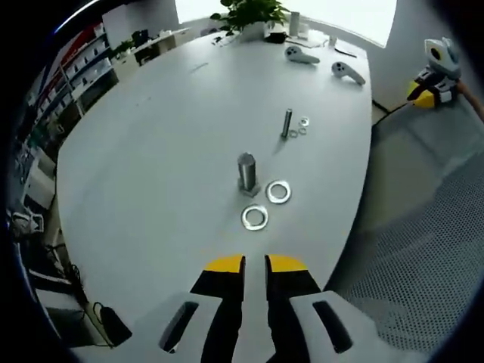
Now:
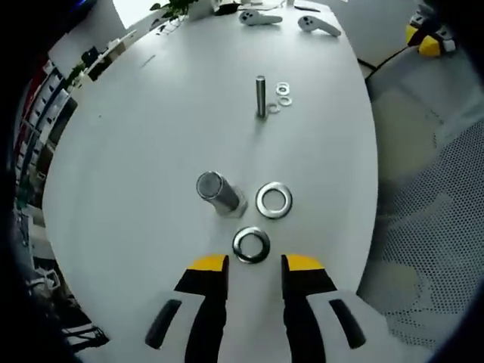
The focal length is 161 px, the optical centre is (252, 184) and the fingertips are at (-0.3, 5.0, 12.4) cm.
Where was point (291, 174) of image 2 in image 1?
[296, 180]
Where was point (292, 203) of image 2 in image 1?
[291, 197]
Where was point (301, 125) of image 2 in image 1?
[310, 150]
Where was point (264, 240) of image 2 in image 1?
[264, 217]
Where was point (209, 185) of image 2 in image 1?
[245, 159]
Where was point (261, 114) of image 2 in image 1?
[283, 135]
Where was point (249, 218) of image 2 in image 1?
[258, 198]
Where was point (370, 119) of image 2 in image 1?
[366, 159]
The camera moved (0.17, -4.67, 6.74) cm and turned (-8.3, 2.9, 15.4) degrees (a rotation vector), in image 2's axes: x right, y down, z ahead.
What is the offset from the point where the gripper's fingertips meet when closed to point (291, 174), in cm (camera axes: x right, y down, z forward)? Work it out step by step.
In image 1: (296, 180)
Lens distortion: small
Without the rotation = (296, 180) rotated by (8.3, -2.9, -15.4) degrees = (282, 146)
Shift in y = 146 - 174 = -28 px
Pixels from centre = 146 - 184 = -38 px
Depth = (focal length * move down - pixels from centre * move ahead) / shift = (161 * (-4.67) - (-38) * 6.74) / (-28) = (-751.87 - (-256.12)) / (-28) = -495.75 / (-28) = 17.7 cm
Right of the camera ~ 4.4 cm
Down from the camera ~ -1.2 cm
From the fingertips = (right, down, depth) - fingertips = (4.4, -1.2, 17.7) - (-0.3, 5.0, 12.4) = (4.7, -6.2, 5.3) cm
Would closing now pinch that exact spot? no
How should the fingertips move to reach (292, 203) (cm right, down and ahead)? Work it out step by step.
In image 1: (291, 197)
Lens distortion: small
Without the rotation = (291, 197) rotated by (8.3, -2.9, -15.4) degrees = (282, 164)
Shift in y = 164 - 203 = -39 px
Pixels from centre = 164 - 184 = -20 px
Depth = (focal length * move down - pixels from centre * move ahead) / shift = (161 * (-4.67) - (-20) * 6.74) / (-39) = (-751.87 - (-134.8)) / (-39) = -617.07 / (-39) = 15.8 cm
Right of the camera = (x - centre x) * depth / focal length = (292 - 252) * 15.8 / 161 = 3.9 cm
Down from the camera = (y - centre y) * depth / focal length = (203 - 184) * 15.8 / 161 = 1.9 cm
From the fingertips = (right, down, depth) - fingertips = (3.9, 1.9, 15.8) - (-0.3, 5.0, 12.4) = (4.2, -3.1, 3.4) cm
Would closing now pinch that exact spot? no
